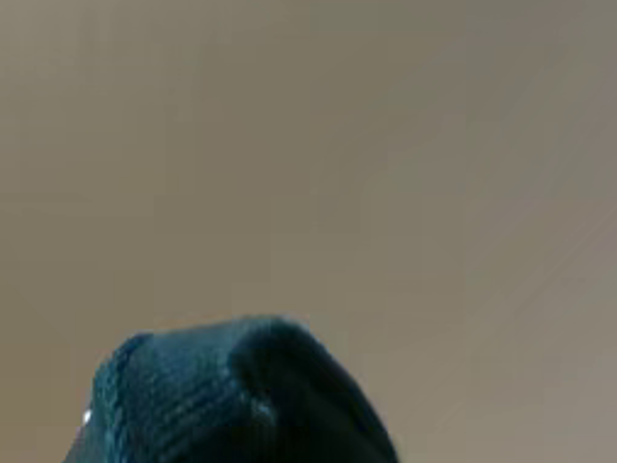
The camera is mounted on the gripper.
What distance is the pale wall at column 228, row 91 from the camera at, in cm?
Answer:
62.2
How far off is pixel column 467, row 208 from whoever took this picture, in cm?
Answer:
69.6
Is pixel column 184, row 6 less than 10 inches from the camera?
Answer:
no
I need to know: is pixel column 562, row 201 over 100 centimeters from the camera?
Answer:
no
